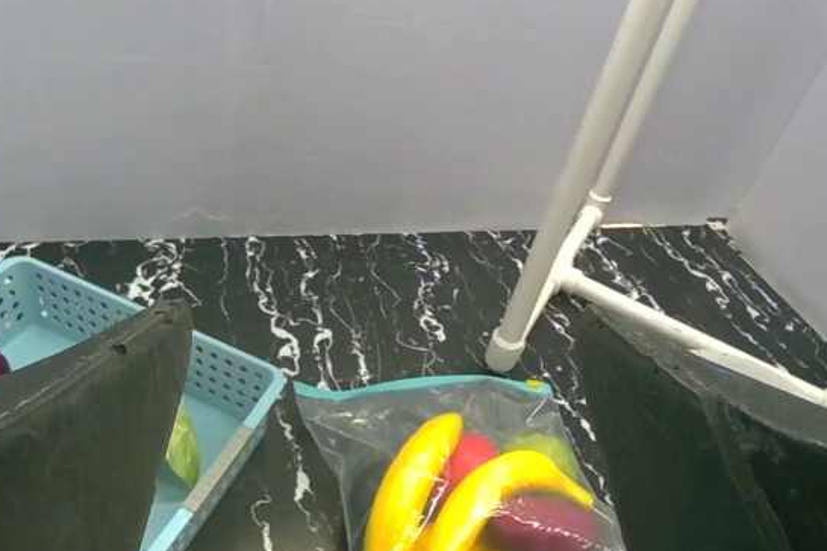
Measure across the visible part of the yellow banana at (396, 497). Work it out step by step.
Real span ≈ 3.7 cm
Edge pixels: (377, 491), (424, 507)
Span in pixels = √((424 − 377)² + (507 − 491)²) = 50 px
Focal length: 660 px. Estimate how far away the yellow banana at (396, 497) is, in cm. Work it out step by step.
Depth = focal length × real span ÷ span in pixels = 660 × 3.7 ÷ 50 = 48.8 cm
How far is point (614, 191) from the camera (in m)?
0.982
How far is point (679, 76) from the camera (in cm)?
88.3
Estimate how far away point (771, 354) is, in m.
0.822
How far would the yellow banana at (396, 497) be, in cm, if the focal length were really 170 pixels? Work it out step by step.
Depth = focal length × real span ÷ span in pixels = 170 × 3.7 ÷ 50 = 12.6 cm
